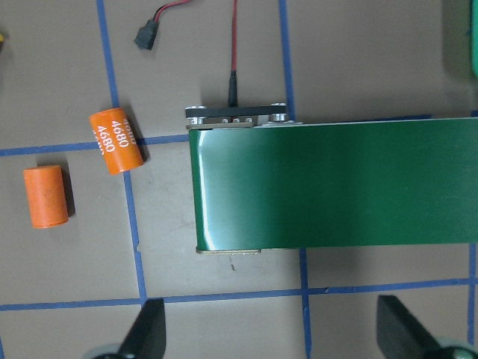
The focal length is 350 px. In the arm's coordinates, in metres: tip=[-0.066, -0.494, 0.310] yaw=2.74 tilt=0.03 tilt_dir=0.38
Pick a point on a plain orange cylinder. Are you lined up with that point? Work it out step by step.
Plain orange cylinder: at (43, 181)
Where the gripper would land: (258, 199)
Gap right in the image ≈ -0.285 m
Gap up in the image ≈ 0.021 m
Image right, in the arm's axes = (cos(yaw), sin(yaw)) = (cos(2.74), sin(2.74)) = (-0.920, 0.391)
Image up, in the arm's axes = (-sin(yaw), cos(yaw)) = (-0.391, -0.920)
Move = gap right * image right + gap up * image up = -0.285 * (-0.920, 0.391) + 0.021 * (-0.391, -0.920) = (0.254, -0.131) m
Goal = tip + move = (-0.066, -0.494) + (0.254, -0.131) = (0.188, -0.625) m
Length of the move = sqrt(0.254^2 + (-0.131)^2) = 0.286 m
Lined up (within 0.02 m)? 0.286 >= 0.02, so no
